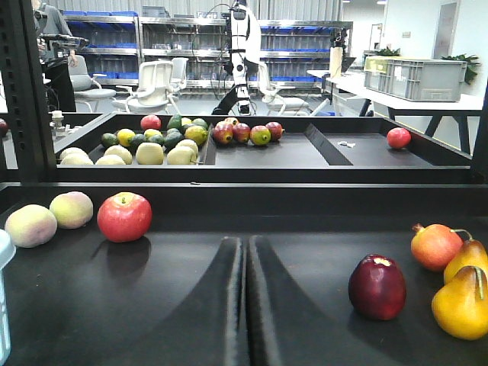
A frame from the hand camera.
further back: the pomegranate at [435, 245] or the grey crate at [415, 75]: grey crate
